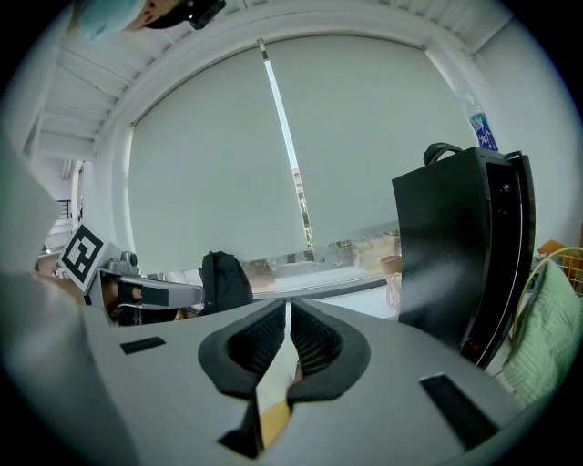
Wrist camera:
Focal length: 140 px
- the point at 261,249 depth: 829 mm
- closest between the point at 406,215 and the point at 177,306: The point at 177,306
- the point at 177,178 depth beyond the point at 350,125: 174 mm
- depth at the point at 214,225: 852 mm
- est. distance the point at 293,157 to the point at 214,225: 669 mm
